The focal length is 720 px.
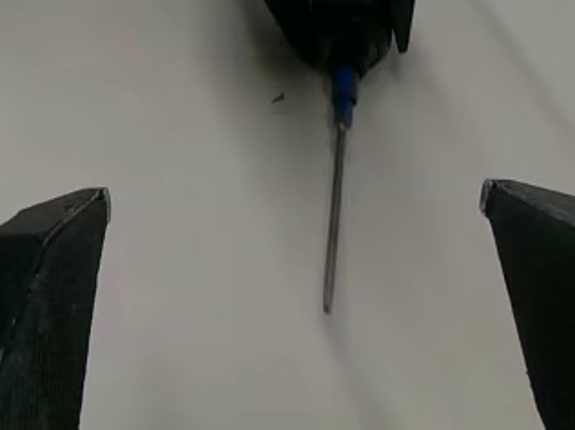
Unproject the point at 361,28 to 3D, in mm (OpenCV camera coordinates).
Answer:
(28, -71, 270)

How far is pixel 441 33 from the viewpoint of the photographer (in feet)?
1.041

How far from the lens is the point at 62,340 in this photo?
0.077m

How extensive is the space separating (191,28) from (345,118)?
0.250 feet

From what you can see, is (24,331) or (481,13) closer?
(24,331)

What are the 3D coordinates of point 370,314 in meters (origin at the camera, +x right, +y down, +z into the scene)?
(0.028, 0.034, 0.255)

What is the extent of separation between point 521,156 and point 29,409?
0.860ft

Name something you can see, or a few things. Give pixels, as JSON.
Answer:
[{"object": "tabletop", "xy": [245, 334]}]

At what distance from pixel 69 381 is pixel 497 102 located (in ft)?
0.860

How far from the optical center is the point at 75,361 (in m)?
0.082

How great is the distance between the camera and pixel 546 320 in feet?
0.287

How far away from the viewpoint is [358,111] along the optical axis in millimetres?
289

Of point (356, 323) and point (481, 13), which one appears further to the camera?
point (481, 13)

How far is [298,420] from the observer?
0.236 metres

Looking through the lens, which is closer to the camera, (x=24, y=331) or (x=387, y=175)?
(x=24, y=331)

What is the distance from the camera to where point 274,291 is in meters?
0.251

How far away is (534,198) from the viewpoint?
94 mm

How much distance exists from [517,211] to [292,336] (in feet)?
0.519
